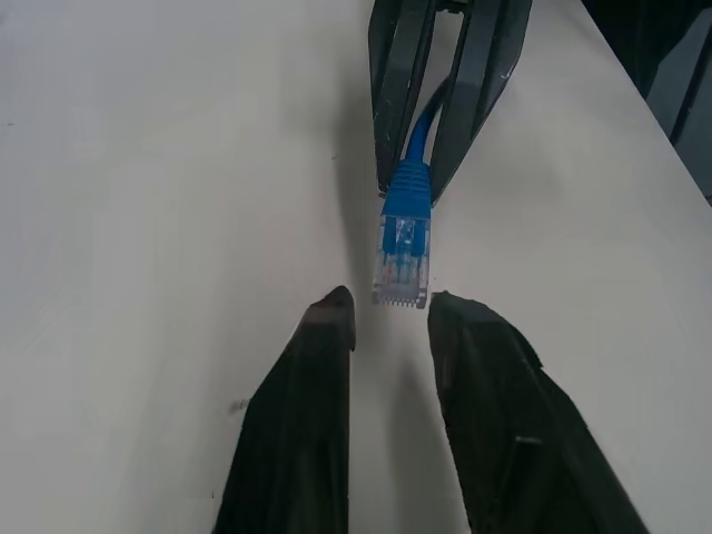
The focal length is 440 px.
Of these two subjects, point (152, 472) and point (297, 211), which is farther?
point (297, 211)

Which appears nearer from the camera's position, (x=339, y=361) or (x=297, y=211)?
(x=339, y=361)

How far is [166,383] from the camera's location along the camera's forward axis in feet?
0.431

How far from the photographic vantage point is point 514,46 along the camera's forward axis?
11.5cm

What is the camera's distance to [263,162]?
7.16 inches

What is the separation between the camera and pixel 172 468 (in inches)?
4.66

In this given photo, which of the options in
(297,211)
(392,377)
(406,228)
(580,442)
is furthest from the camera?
(297,211)

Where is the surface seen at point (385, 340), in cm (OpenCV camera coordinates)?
(0.9, 2.2, 13.6)

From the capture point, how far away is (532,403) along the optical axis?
64 millimetres

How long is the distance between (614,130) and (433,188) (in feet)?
0.416

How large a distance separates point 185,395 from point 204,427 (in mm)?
12

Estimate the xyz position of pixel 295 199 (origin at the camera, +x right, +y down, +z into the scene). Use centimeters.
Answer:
(-2.3, -2.7, 17.0)

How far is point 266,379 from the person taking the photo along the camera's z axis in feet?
0.233

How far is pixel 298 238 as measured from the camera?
16.0cm

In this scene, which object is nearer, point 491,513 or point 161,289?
point 491,513

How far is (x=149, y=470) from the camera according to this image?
0.118 m

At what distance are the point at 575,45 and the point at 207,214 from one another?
204 millimetres

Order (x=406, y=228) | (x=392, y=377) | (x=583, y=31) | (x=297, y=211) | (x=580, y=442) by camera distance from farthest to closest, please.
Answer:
(x=583, y=31) → (x=297, y=211) → (x=392, y=377) → (x=406, y=228) → (x=580, y=442)

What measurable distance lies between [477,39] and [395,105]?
3.0 centimetres

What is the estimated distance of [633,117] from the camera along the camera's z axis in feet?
0.638

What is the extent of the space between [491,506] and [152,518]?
0.090 metres

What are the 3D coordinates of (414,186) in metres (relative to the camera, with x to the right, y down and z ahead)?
(0.014, -0.020, 0.108)

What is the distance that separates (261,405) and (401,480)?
2.53 inches
